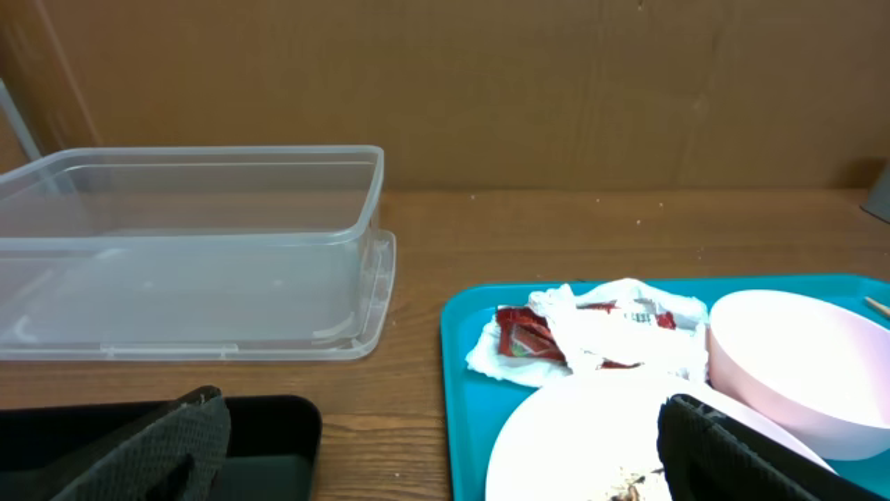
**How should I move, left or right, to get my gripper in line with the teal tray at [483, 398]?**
Right.

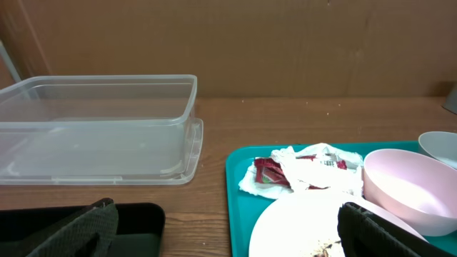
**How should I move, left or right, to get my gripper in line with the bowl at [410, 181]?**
Right.

